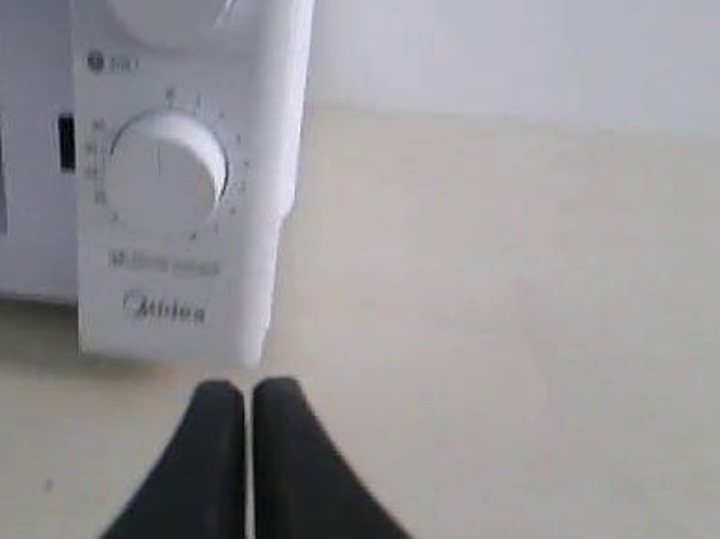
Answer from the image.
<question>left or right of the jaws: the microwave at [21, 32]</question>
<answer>left</answer>
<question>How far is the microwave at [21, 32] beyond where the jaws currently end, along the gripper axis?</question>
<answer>25.2 centimetres</answer>
